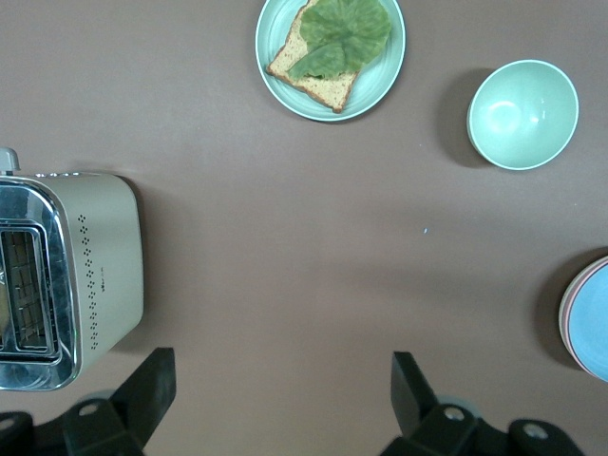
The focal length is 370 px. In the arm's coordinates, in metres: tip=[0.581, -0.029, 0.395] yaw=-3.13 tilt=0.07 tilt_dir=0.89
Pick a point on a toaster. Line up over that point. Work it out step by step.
Toaster: at (70, 239)
Going straight down, the gripper lands at: (312, 235)
Gap right in the image ~ -0.260 m
Gap up in the image ~ 0.025 m
Image right, in the arm's axes = (cos(yaw), sin(yaw)) = (cos(-3.13), sin(-3.13)) = (-1.000, -0.012)
Image up, in the arm's axes = (-sin(yaw), cos(yaw)) = (0.012, -1.000)
Move = gap right * image right + gap up * image up = -0.260 * (-1.000, -0.012) + 0.025 * (0.012, -1.000) = (0.260, -0.022) m
Target = tip + move = (0.581, -0.029) + (0.260, -0.022) = (0.841, -0.051) m
Distance to move = sqrt(0.260**2 + (-0.022)**2) = 0.261 m
Already lined up (within 0.02 m)? 0.261 >= 0.02, so no
